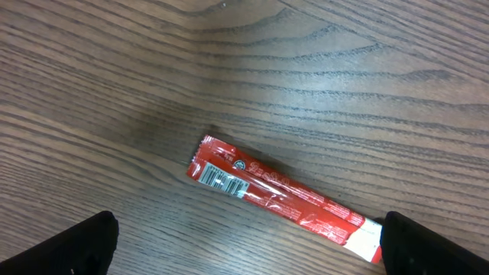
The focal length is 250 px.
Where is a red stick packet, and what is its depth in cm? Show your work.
Pixel: (212, 171)
Edge pixels: (282, 216), (298, 183)
Size in the image = √((298 - 282)² + (216 - 183)²) = 37 px
Actual size ≈ 2.6 cm
Distance from the camera = focal length × actual size / size in the image = 250 × 2.6 / 37 = 17.6 cm
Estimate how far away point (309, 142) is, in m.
0.174
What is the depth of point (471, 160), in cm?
17.6
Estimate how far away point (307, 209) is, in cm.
17.4
